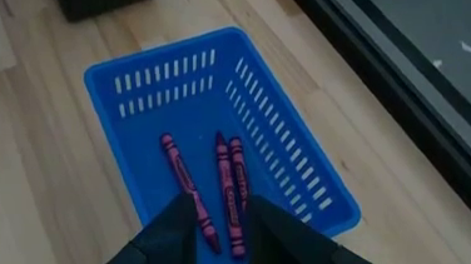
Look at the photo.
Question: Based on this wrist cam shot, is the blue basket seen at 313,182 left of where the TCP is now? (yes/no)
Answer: no

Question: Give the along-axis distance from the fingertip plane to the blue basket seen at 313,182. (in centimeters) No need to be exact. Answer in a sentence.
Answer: The remaining forward travel before the fingers are even with the blue basket seen at 313,182 is 13 cm.

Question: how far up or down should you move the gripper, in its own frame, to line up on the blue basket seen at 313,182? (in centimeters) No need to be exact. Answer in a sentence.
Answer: In the tool frame, the vertical correction needed to align with the blue basket seen at 313,182 is 6 cm down.

